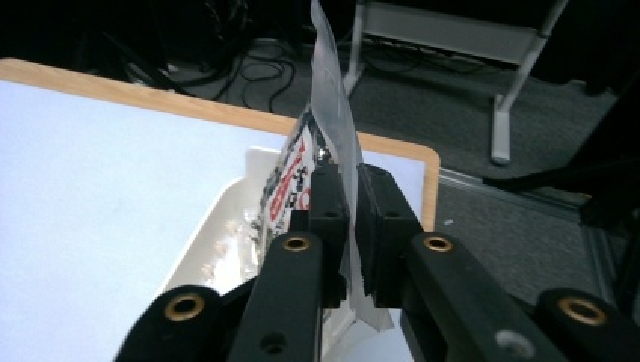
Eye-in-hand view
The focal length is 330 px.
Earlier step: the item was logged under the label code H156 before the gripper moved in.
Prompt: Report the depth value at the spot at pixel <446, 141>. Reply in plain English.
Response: Depth: 139 cm.

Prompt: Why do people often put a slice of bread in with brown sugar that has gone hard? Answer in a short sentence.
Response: The sugar takes up moisture from the bread and softens again.

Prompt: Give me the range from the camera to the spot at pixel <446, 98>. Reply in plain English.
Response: 158 cm from the camera.

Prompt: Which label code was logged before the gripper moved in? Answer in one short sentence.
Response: The label code logged was H156.

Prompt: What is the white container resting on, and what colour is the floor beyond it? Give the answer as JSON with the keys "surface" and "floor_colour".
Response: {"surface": "white-topped table with a wooden edge", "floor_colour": "grey"}

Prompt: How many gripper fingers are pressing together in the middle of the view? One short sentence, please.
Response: Two gripper fingers are pressing together.

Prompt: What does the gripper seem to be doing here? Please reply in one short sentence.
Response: It seems to be holding a thin, translucent bag or sheet over a white container.

